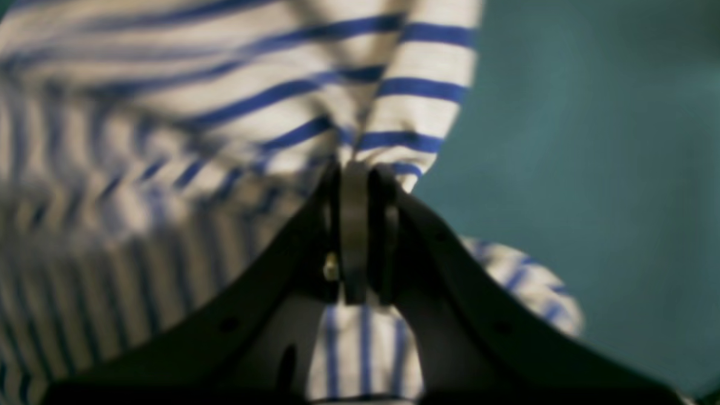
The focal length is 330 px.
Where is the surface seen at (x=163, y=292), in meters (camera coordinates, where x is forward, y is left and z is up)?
(0.159, 0.094, -0.043)

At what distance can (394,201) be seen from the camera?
9.3 centimetres

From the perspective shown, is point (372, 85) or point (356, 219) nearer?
point (356, 219)

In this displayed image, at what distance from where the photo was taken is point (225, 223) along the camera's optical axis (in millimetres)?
151

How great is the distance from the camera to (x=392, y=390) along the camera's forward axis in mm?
173

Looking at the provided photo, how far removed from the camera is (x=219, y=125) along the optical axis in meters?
0.135

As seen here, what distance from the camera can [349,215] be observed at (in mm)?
91

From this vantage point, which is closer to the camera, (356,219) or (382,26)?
(356,219)

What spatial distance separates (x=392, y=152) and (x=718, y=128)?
0.153m

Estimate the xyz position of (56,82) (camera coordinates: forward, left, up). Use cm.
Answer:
(13.0, 11.8, 4.7)

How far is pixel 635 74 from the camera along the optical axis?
142 millimetres

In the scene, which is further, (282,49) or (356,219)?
(282,49)

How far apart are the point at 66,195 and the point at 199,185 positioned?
0.057m

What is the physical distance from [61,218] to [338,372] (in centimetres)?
14.7

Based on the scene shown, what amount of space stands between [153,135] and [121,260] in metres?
0.062

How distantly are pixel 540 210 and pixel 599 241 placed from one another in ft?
0.126

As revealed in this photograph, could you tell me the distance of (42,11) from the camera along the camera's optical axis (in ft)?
0.407

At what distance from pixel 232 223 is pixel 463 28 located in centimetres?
12.7

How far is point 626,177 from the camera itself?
15.6 cm

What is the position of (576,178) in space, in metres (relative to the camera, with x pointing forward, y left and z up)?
(0.156, -0.104, 0.011)

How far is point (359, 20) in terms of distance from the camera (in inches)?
5.05
